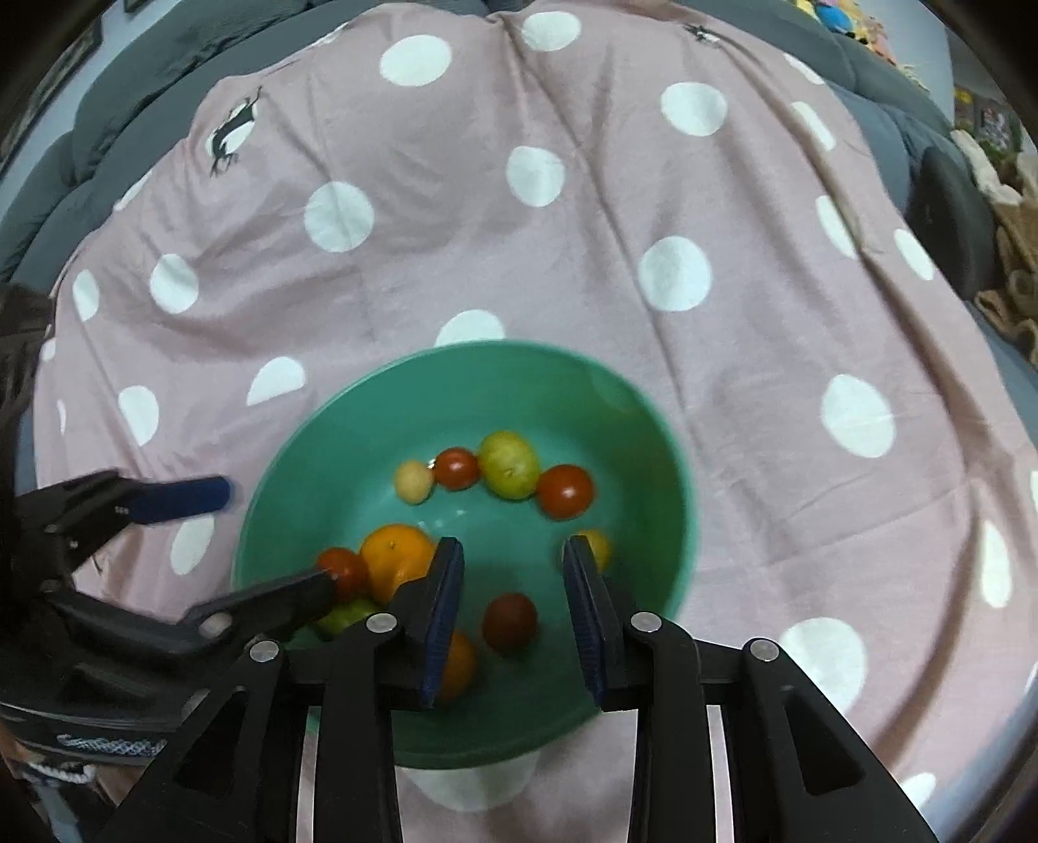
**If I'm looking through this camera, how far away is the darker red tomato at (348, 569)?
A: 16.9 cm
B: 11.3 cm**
A: 16.9 cm

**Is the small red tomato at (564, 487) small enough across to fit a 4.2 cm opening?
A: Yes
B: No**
A: Yes

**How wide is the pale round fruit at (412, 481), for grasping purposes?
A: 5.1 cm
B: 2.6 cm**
B: 2.6 cm

